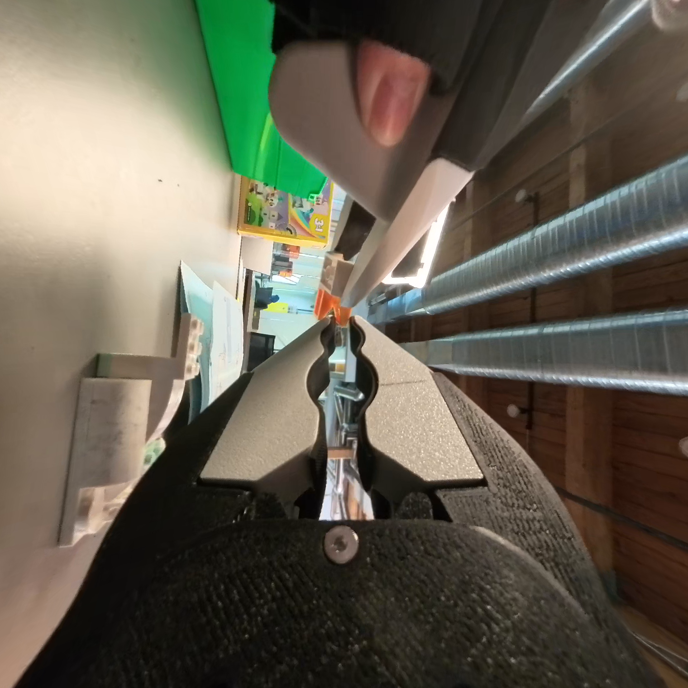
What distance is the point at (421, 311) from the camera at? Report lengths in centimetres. 373.0 cm.
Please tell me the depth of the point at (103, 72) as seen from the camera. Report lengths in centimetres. 7.4 cm.
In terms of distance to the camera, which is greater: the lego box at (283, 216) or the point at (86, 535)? The lego box at (283, 216).
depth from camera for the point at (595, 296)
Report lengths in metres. 2.273 m.
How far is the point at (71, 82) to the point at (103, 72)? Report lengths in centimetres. 1.6 cm.
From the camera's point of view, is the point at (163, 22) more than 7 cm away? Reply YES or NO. YES.
